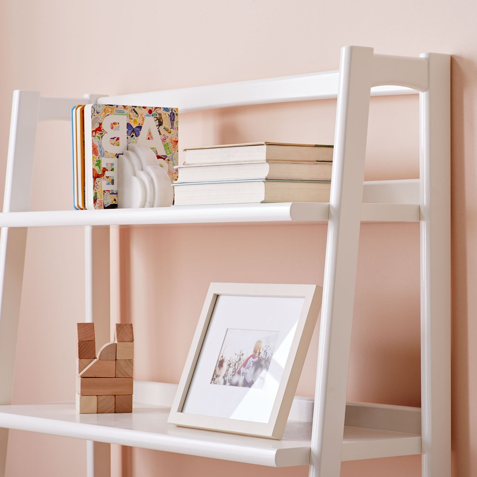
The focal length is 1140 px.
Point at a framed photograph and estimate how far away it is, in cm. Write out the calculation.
Position in the image: (246, 357)
Edges: (208, 427), (288, 284)
Apparent size = √((288 - 208)² + (427 - 284)²) = 164 px
Real size ≈ 25.1 cm
Depth = focal length × real size / apparent size = 1140 × 25.1 / 164 = 174.5 cm
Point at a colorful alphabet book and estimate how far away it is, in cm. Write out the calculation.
Position in the image: (116, 141)
Edges: (75, 184), (173, 107)
Apparent size = √((173 - 75)² + (184 - 107)²) = 125 px
Real size ≈ 20.6 cm
Depth = focal length × real size / apparent size = 1140 × 20.6 / 125 = 187.9 cm
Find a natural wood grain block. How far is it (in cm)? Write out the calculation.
Position in the image: (104, 386)
Edges: (77, 386), (132, 386)
Apparent size = 132 - 77 = 55 px
Real size ≈ 9.2 cm
Depth = focal length × real size / apparent size = 1140 × 9.2 / 55 = 190.7 cm
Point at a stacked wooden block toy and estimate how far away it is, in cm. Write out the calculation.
Position in the image: (105, 371)
Edges: (102, 411), (117, 324)
Apparent size = √((117 - 102)² + (411 - 324)²) = 88 px
Real size ≈ 15.0 cm
Depth = focal length × real size / apparent size = 1140 × 15.0 / 88 = 194.3 cm
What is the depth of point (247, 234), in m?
2.017
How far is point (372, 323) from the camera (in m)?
1.863
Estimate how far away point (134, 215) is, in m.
1.751
